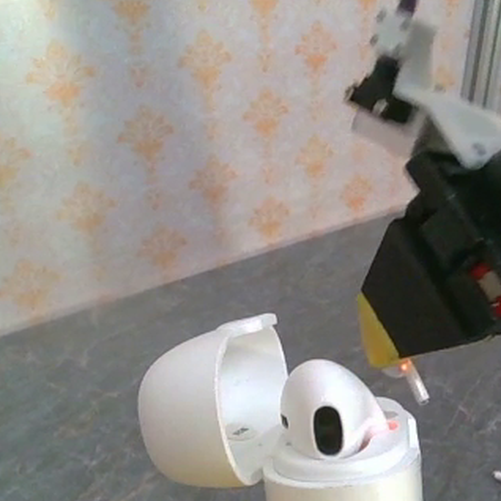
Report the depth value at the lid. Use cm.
7 cm
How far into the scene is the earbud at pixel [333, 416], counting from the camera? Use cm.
8 cm
